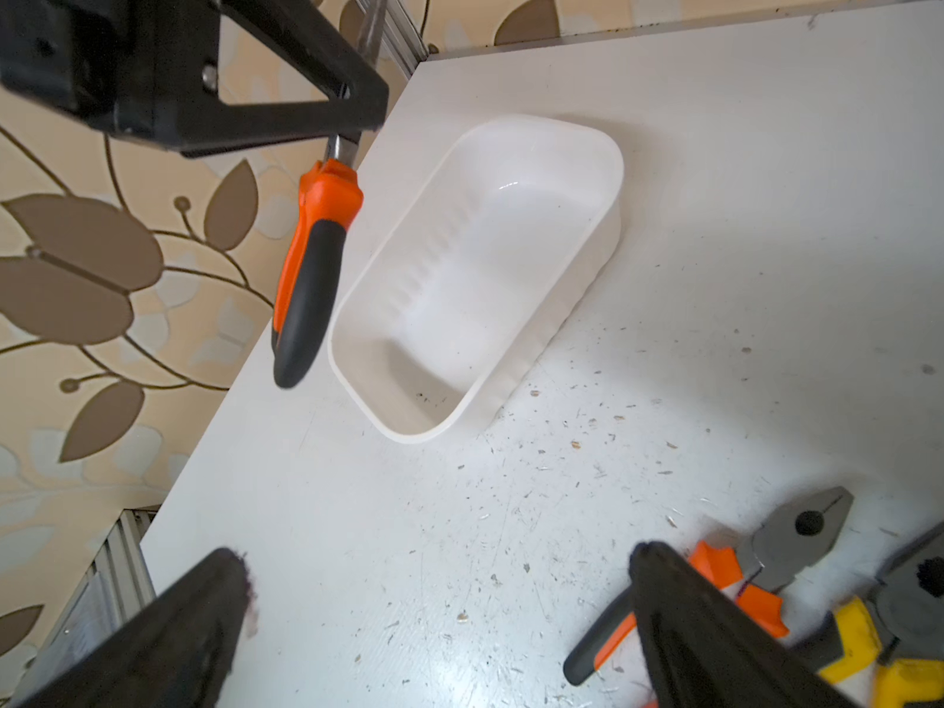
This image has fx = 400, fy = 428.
Measured along the approach axis, the fingertips are short of the pliers at column 794, row 539 by 3 inches.
For alignment with the pliers at column 794, row 539, the direction of travel is right.
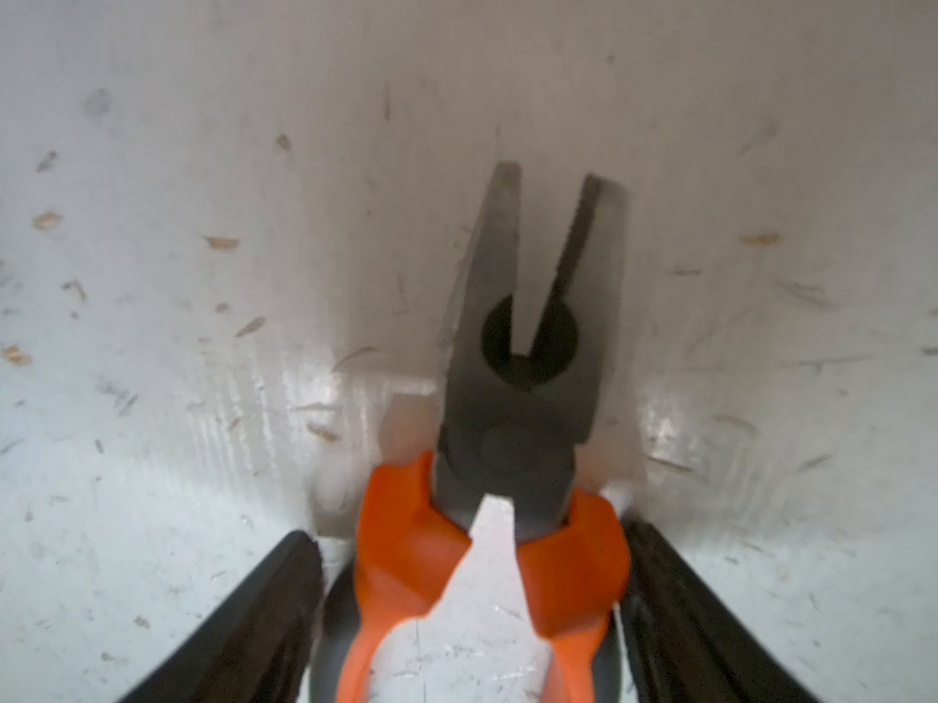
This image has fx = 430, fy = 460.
For alignment with the pliers at column 564, row 518, the direction of travel is right.
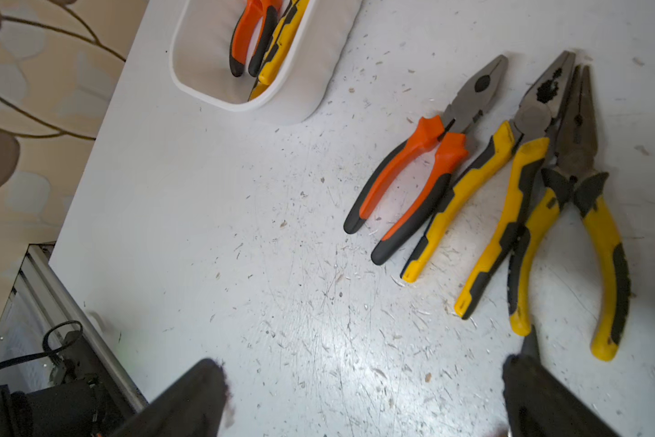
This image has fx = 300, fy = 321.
For alignment with the yellow-and-black plier at column 521, row 139, the direction of travel is right.
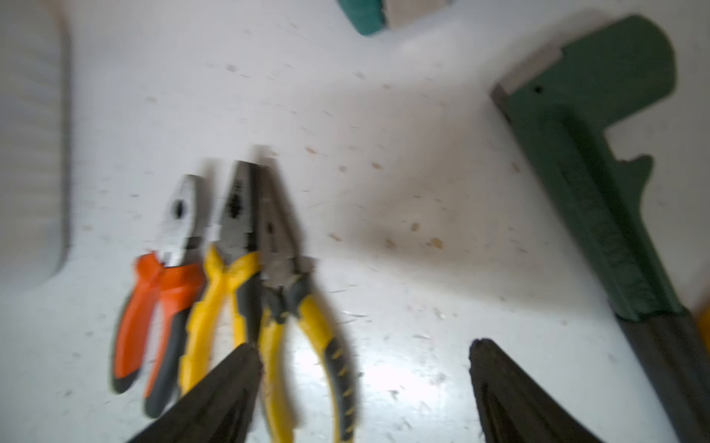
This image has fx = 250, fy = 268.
For alignment with the pliers at column 168, row 270, the direction of travel is left.
